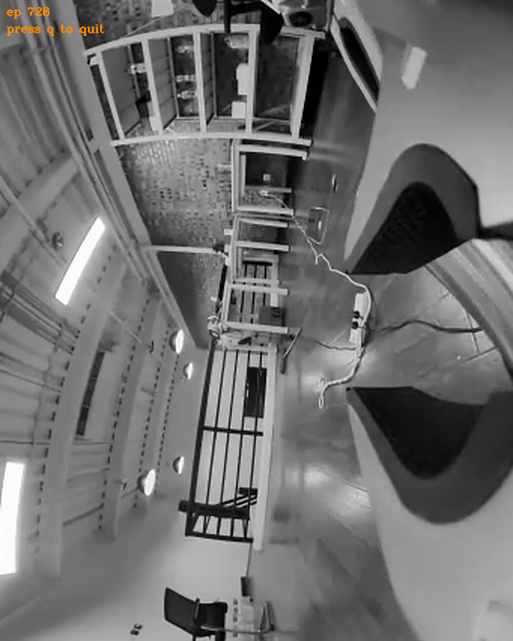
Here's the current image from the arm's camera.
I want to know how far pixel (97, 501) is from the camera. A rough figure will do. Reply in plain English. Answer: The photo places pixel (97, 501) at a depth of 9 ft.
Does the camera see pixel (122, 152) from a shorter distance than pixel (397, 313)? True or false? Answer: False
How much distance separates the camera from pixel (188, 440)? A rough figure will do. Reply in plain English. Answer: Pixel (188, 440) sits 18 ft from the camera.
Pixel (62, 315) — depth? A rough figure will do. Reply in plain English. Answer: The z-distance from the camera to pixel (62, 315) is 8 ft.
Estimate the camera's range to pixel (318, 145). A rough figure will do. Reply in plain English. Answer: From the viewpoint of this photo, pixel (318, 145) is 5 ft away.
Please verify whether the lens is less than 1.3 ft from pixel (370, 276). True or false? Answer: False
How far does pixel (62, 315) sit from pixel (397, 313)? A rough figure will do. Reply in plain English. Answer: From pixel (397, 313) to pixel (62, 315) it is 11 ft.
